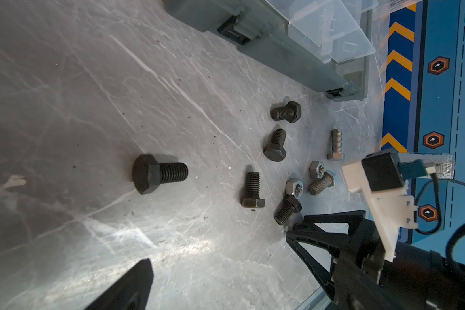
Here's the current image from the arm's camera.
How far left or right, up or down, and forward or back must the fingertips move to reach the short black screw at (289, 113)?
5.6 cm right, 3.5 cm up and 15.9 cm forward.
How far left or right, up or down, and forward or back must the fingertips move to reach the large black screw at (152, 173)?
5.6 cm left, 2.8 cm up and 4.2 cm forward.
